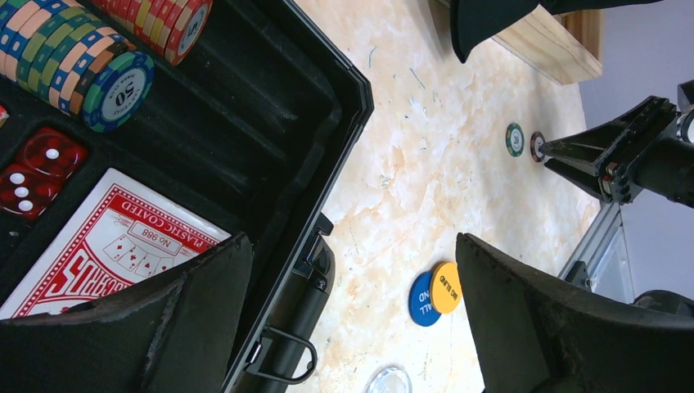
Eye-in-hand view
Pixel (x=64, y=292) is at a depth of 14.2 centimeters.
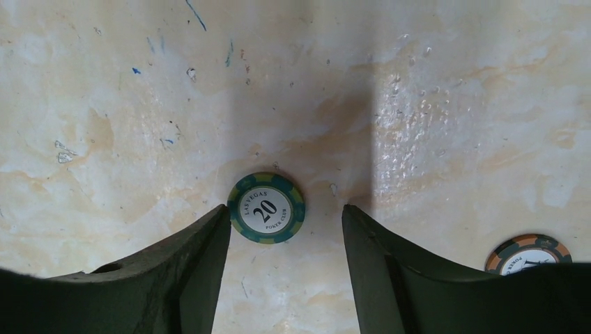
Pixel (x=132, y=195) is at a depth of 15.9 centimeters.
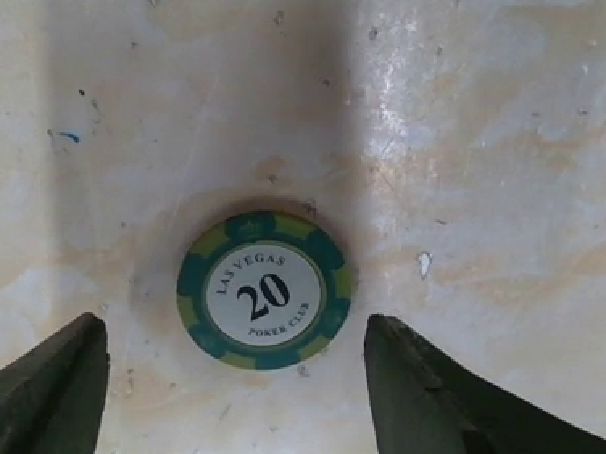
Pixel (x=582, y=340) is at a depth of 17.6 centimeters.
